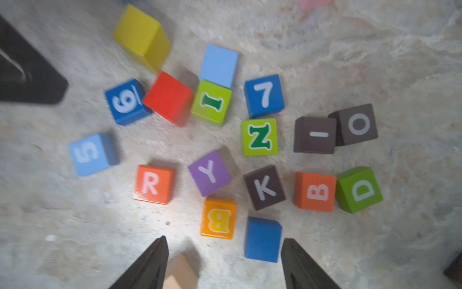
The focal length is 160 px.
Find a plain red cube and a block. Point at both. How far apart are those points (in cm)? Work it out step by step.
Plain red cube: pixel (169, 98), depth ~ 13.2 cm
Block: pixel (92, 152), depth ~ 14.6 cm
Difference in the image plane ~ 8.4 cm
Depth difference = 14.6 - 13.2 = 1.4 cm
Distance = sqrt(difference in the image plane**2 + depth difference**2) = sqrt(8.4**2 + 1.4**2) = 8.5 cm
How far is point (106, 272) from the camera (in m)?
0.162
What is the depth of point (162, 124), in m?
0.162
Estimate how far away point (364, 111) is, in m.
0.143
